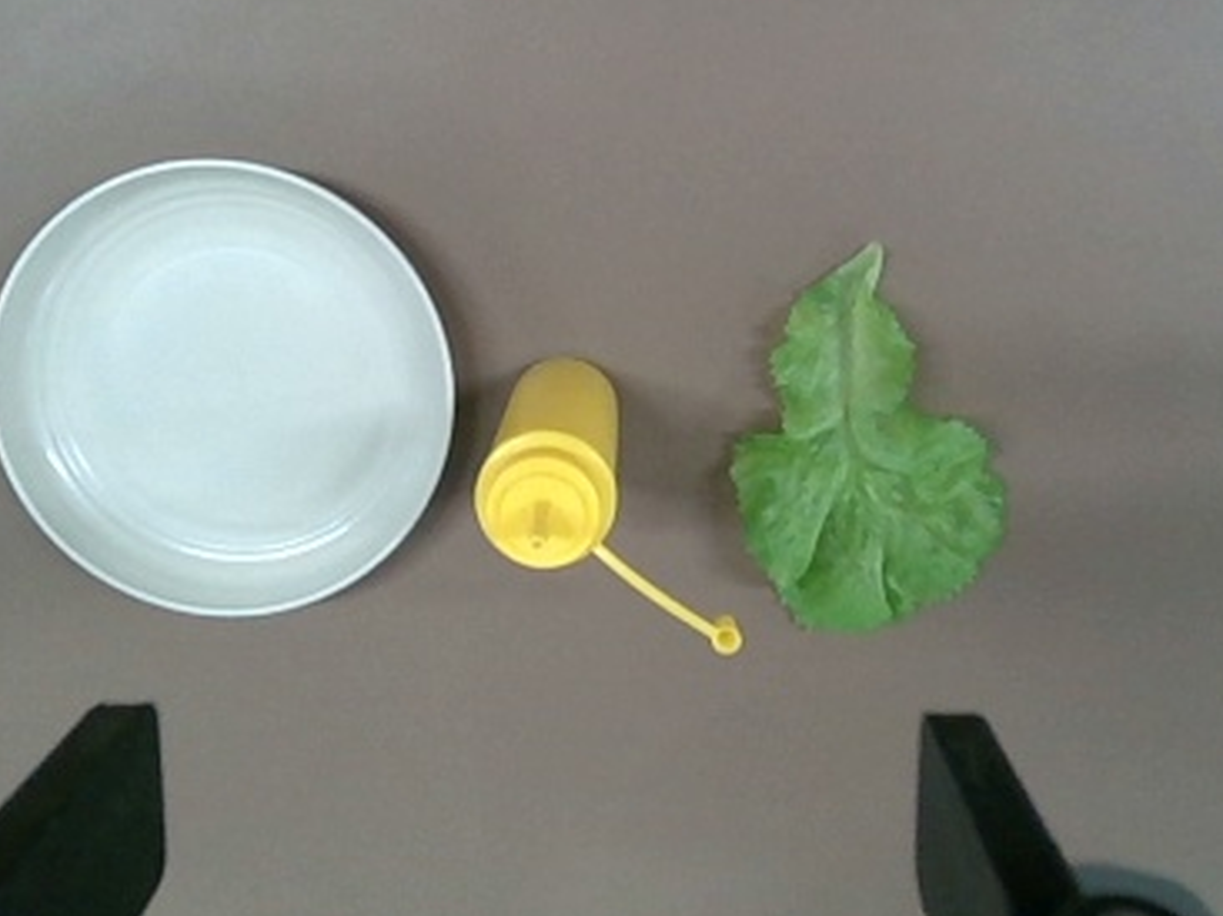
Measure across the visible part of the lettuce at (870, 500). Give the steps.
Real span: about 14.1 cm
Endpoints: (779, 332), (926, 602)
Span in the image = sqrt((926 - 779)^2 + (602 - 332)^2) = 307 px
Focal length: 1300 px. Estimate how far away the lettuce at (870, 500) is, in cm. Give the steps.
Depth = focal length * real span / span in the image = 1300 * 14.1 / 307 = 59.7 cm
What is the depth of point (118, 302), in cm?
55.5
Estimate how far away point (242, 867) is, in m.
0.602
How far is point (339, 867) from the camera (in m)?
0.603
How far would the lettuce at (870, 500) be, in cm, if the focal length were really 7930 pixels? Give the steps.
Depth = focal length * real span / span in the image = 7930 * 14.1 / 307 = 364.2 cm
